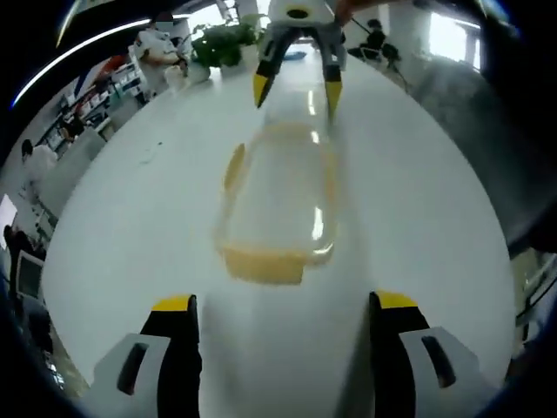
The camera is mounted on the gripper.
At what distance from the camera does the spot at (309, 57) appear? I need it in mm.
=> 665 mm
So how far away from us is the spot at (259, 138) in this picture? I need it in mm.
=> 252 mm
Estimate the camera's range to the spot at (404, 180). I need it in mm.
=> 180 mm
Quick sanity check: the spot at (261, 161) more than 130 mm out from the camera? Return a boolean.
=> true
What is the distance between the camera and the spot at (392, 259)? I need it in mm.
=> 134 mm
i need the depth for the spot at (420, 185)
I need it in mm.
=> 173 mm
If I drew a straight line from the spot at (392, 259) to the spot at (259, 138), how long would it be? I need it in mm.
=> 226 mm
